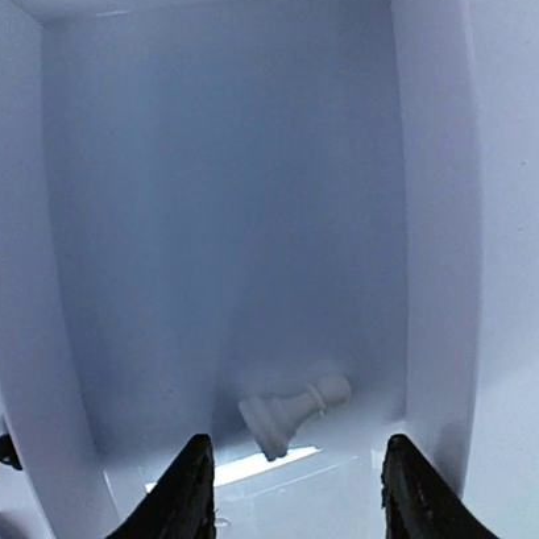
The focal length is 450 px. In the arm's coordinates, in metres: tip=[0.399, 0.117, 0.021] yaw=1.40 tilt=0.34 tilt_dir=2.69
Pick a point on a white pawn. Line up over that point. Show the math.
White pawn: pixel (273, 419)
Spot straight below the gripper: (296, 442)
Gap right in the picture: about -0.005 m
Gap up in the picture: about 0.007 m
Picture right, in the arm's axes = (cos(yaw), sin(yaw)) = (cos(1.40), sin(1.40)) = (0.170, 0.985)
Picture up, in the arm's axes = (-sin(yaw), cos(yaw)) = (-0.985, 0.170)
Move = gap right * picture right + gap up * picture up = -0.005 * (0.170, 0.985) + 0.007 * (-0.985, 0.170) = (-0.008, -0.004) m
New position = tip + move = (0.399, 0.117) + (-0.008, -0.004) = (0.391, 0.113) m
Distance to move = sqrt((-0.008)^2 + (-0.004)^2) = 0.009 m
Already lined up (within 0.02 m)? 0.009 < 0.02, so yes
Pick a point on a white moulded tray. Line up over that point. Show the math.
White moulded tray: pixel (216, 156)
Spot straight below the gripper: (296, 442)
Gap right in the picture: about -0.015 m
Gap up in the picture: about 0.067 m
Picture right, in the arm's axes = (cos(yaw), sin(yaw)) = (cos(1.40), sin(1.40)) = (0.170, 0.985)
Picture up, in the arm's axes = (-sin(yaw), cos(yaw)) = (-0.985, 0.170)
Move = gap right * picture right + gap up * picture up = -0.015 * (0.170, 0.985) + 0.067 * (-0.985, 0.170) = (-0.069, -0.003) m
New position = tip + move = (0.399, 0.117) + (-0.069, -0.003) = (0.330, 0.114) m
Distance to move = sqrt((-0.069)^2 + (-0.003)^2) = 0.069 m
Already lined up (within 0.02 m)? 0.069 >= 0.02, so no
